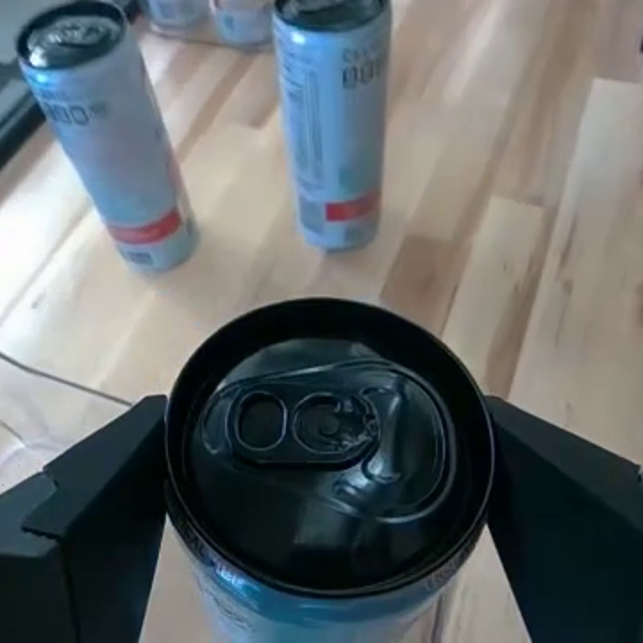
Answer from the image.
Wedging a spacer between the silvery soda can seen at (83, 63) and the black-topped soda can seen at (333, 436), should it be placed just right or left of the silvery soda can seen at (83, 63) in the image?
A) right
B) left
A)
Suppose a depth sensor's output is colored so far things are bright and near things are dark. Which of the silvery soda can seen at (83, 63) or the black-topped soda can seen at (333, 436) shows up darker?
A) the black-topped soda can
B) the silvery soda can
A)
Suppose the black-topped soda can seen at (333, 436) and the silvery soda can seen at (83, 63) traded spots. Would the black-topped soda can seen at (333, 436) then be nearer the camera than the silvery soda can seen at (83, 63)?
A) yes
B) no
B)
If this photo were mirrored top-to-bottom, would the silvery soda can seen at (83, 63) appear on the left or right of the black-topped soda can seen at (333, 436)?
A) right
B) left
B)
